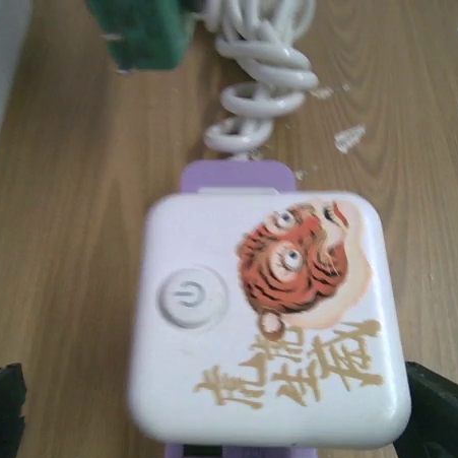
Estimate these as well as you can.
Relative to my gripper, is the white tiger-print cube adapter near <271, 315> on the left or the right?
right

